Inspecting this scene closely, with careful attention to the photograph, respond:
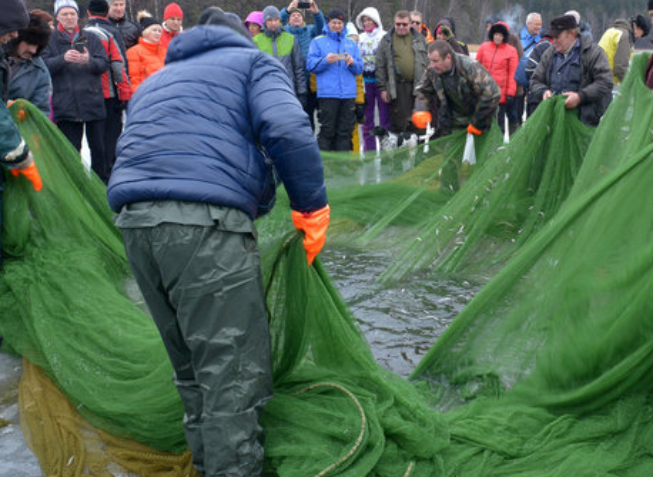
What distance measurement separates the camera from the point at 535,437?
2553mm

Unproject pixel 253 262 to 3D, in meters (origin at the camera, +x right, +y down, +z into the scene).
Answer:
(-0.25, 0.08, 2.23)

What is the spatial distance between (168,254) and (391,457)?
41.3 inches

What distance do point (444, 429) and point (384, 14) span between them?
6705 centimetres

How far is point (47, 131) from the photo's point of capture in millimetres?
4437

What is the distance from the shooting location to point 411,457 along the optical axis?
7.54ft

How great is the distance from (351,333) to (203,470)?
774mm

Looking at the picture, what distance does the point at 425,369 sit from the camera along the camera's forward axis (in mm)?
3160

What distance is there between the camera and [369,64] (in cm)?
910

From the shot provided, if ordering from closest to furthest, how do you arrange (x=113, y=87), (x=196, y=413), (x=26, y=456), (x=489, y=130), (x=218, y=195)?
1. (x=218, y=195)
2. (x=196, y=413)
3. (x=26, y=456)
4. (x=489, y=130)
5. (x=113, y=87)

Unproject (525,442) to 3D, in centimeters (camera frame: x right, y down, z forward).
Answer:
(80, 82, 254)

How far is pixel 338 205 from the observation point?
573 cm

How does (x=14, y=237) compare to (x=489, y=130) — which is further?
(x=489, y=130)

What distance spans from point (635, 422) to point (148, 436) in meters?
2.07

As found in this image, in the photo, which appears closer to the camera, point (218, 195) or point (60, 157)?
point (218, 195)

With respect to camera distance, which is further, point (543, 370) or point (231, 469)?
point (543, 370)

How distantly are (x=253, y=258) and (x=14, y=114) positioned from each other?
287 centimetres

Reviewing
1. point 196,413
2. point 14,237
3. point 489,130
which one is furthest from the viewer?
point 489,130

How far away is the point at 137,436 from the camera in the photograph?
2.92m

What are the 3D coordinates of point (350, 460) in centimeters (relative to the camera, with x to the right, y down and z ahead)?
(8, 75, 217)

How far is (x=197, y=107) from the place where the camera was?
2.19 meters

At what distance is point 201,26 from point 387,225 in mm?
3257

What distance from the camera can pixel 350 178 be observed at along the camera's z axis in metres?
5.70
